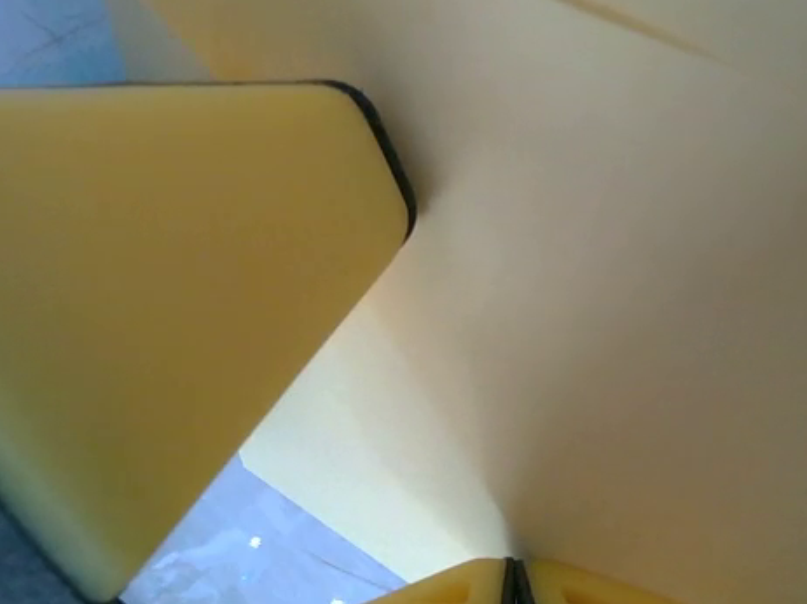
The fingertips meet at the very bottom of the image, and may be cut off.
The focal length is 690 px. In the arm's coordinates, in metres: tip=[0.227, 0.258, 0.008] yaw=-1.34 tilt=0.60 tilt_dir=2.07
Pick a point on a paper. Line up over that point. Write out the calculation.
Paper: pixel (732, 271)
Where the gripper would land: (527, 582)
Gap right in the image ≈ 0.020 m
Gap up in the image ≈ 0.056 m
Image right, in the arm's axes = (cos(yaw), sin(yaw)) = (cos(-1.34), sin(-1.34)) = (0.229, -0.973)
Image up, in the arm's axes = (-sin(yaw), cos(yaw)) = (0.973, 0.229)
Move = gap right × image right + gap up × image up = 0.020 × (0.229, -0.973) + 0.056 × (0.973, 0.229) = (0.059, -0.007) m
New position = tip + move = (0.227, 0.258) + (0.059, -0.007) = (0.286, 0.251) m
Length of the move = √(0.059² + (-0.007)²) = 0.059 m
Lined up already (within 0.02 m)? 0.059 ≥ 0.02, so no
